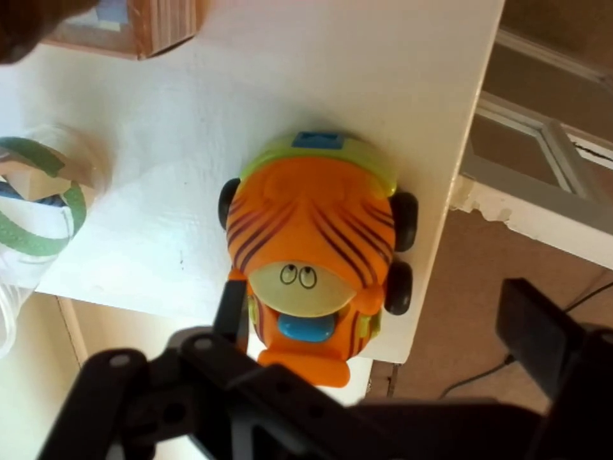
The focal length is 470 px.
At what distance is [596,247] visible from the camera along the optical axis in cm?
35.7

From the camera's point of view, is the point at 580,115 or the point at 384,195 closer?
the point at 384,195

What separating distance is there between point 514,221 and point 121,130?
0.28 meters

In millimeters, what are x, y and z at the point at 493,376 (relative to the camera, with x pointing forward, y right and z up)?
(1807, 709, -558)

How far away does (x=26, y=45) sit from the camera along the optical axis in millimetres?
92

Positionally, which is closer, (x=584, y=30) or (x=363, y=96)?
(x=363, y=96)

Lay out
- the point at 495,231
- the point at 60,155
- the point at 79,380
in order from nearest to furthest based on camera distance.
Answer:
the point at 79,380
the point at 60,155
the point at 495,231

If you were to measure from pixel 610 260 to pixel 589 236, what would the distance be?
0.03 m

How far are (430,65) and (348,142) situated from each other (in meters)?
0.05

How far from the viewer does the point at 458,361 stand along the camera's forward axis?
1.79 metres

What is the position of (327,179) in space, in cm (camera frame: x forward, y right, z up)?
(19.7, 0.9, 2.1)

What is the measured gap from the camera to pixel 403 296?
9.49 inches

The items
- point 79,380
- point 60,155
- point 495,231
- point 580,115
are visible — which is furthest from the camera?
point 495,231

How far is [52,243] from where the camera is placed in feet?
0.84

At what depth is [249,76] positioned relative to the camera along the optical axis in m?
0.22

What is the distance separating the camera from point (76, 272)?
319mm

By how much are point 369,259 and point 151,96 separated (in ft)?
0.45

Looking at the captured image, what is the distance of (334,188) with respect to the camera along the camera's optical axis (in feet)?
0.64

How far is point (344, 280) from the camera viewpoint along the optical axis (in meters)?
0.20

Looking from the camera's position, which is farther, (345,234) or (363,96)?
(363,96)

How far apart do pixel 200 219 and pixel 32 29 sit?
0.18 metres

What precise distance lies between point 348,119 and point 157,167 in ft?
0.36

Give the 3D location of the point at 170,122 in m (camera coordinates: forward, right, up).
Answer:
(0.241, -0.071, 0.056)
